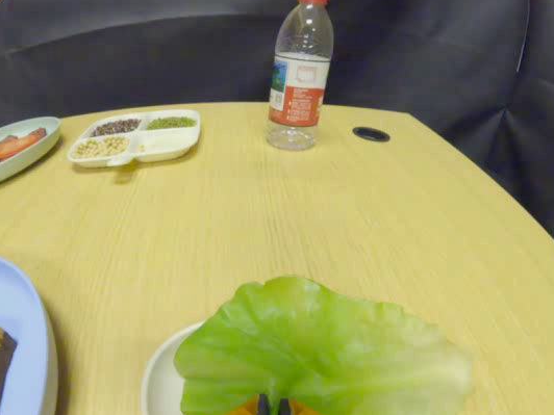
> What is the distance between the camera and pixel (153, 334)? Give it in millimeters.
179
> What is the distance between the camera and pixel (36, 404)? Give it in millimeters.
110
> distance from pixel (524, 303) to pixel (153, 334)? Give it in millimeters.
296
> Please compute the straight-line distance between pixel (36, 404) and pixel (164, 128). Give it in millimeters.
412
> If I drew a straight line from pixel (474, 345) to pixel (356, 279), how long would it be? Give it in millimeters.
105
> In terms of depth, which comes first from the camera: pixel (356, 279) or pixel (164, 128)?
pixel (356, 279)
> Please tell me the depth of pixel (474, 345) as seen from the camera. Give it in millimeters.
183
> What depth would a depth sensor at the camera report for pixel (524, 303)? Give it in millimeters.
222
